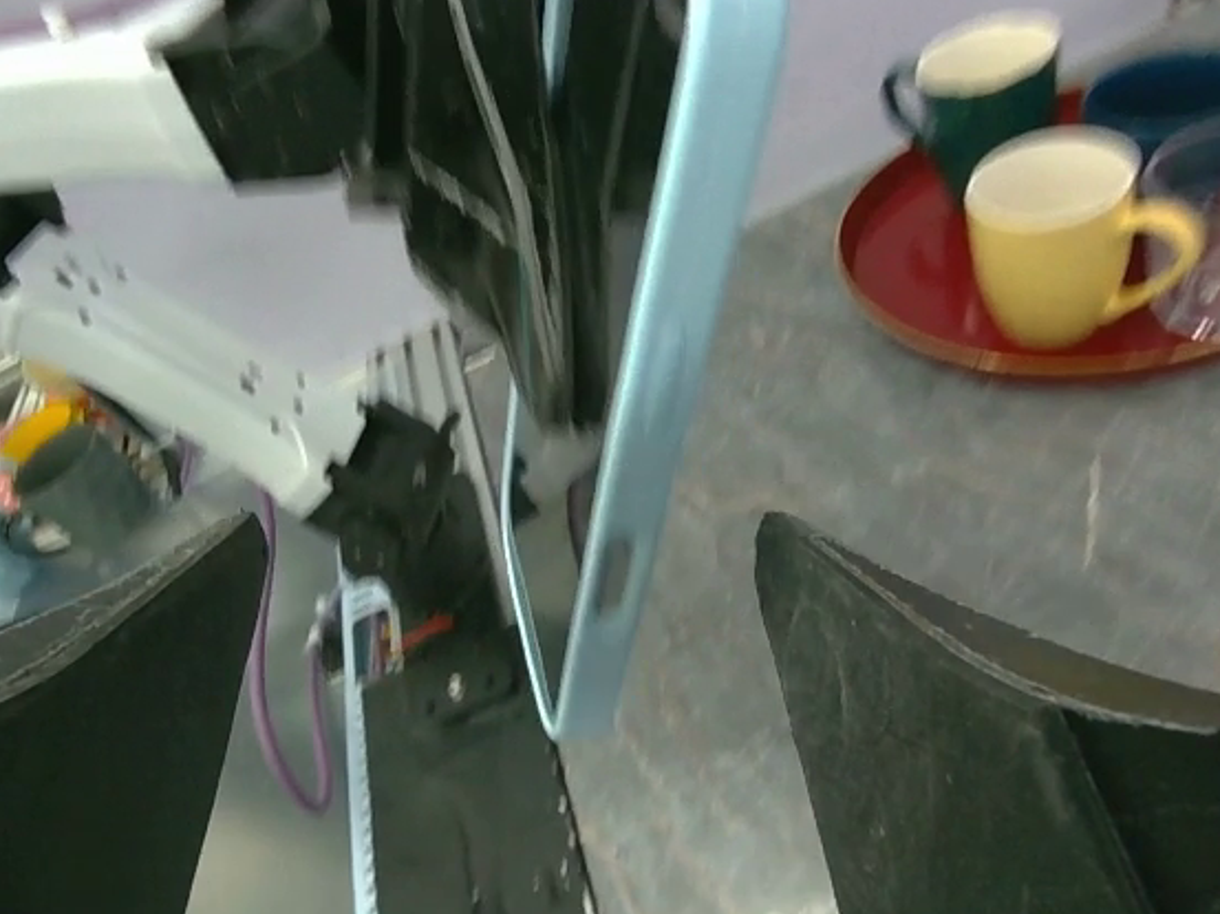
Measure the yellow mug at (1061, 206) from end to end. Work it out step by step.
Real size ≈ 11.8 cm
Opposite edges: (1022, 136), (1123, 315)
Size in the image = √((1123 - 1022)² + (315 - 136)²) = 206 px
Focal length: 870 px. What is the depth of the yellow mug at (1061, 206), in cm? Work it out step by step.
Distance = focal length · real size / size in the image = 870 · 11.8 / 206 = 49.8 cm
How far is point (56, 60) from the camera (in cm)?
31.1
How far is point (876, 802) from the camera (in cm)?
10.0
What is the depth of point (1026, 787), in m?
0.071
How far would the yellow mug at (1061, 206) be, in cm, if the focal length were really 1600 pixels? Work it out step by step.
Distance = focal length · real size / size in the image = 1600 · 11.8 / 206 = 91.7 cm
